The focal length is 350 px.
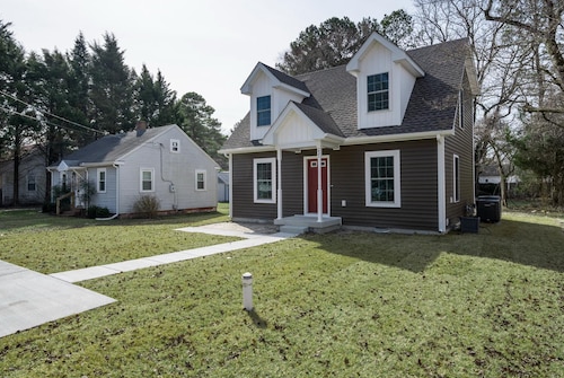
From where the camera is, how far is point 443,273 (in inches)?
255

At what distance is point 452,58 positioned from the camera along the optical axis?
37.9 ft

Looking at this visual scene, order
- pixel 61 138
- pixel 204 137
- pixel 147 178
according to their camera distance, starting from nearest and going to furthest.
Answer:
1. pixel 147 178
2. pixel 61 138
3. pixel 204 137

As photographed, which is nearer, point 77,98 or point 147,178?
point 147,178

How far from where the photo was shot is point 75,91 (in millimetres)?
28292

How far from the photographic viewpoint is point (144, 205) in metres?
18.0

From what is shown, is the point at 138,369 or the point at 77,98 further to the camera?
the point at 77,98

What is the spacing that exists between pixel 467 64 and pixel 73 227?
16.5 meters

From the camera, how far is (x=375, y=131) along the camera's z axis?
1153cm

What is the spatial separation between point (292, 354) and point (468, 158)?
13924mm

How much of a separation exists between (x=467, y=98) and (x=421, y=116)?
11.6 ft

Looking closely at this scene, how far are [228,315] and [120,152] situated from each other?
17110mm

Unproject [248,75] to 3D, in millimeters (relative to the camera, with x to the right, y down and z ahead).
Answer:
(-1357, -4580, 13842)

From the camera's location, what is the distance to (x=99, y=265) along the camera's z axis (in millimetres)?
6828

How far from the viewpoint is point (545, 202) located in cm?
2089

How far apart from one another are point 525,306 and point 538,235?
7.78 meters

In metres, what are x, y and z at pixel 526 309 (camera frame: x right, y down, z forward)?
(3.15, 1.56, 4.81)

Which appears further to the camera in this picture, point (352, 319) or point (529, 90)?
point (529, 90)

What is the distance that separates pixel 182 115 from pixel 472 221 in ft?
92.1

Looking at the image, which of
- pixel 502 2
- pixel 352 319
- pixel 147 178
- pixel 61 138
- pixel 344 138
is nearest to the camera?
pixel 352 319

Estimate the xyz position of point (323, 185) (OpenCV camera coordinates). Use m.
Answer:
(1.44, -0.14, 12.65)

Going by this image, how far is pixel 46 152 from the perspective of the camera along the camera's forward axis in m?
26.7

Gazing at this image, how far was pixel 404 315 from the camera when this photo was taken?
14.8 feet
